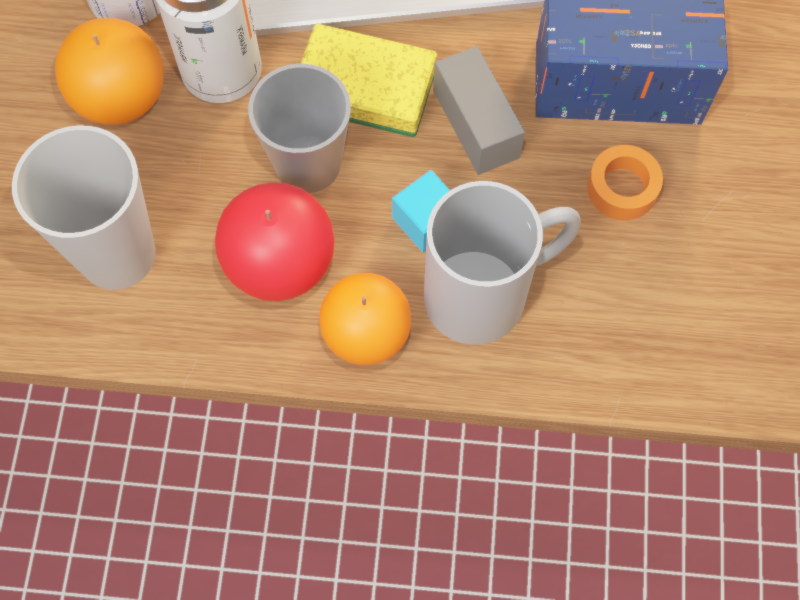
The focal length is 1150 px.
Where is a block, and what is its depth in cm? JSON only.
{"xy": [418, 206], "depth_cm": 78.0}
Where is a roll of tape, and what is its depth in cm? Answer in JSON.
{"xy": [634, 164], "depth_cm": 81.9}
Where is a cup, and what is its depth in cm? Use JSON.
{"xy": [83, 198], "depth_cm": 77.4}
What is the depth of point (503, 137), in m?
0.79
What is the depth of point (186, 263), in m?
0.80
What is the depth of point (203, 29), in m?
0.76
